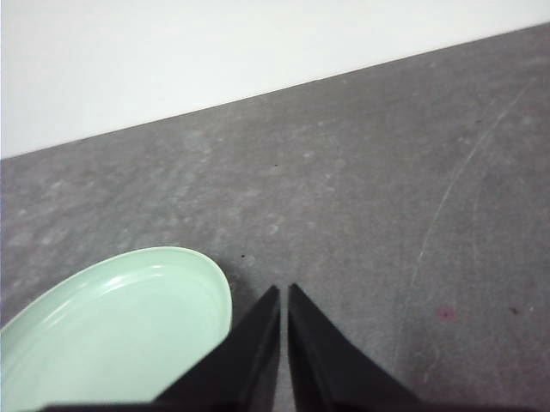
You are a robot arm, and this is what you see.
| camera-to-plate located at (111, 331) distance | 30.1 centimeters. |
| the thin scratch located at (447, 193) depth (from camera) | 33.4 centimeters. |
| camera depth of the point at (63, 70) | 71.1 centimeters. |
| d(the thin scratch located at (447, 193), the plate located at (111, 331)) | 29.6 centimeters. |
| the point at (94, 123) distance from lens | 76.7 centimeters. |
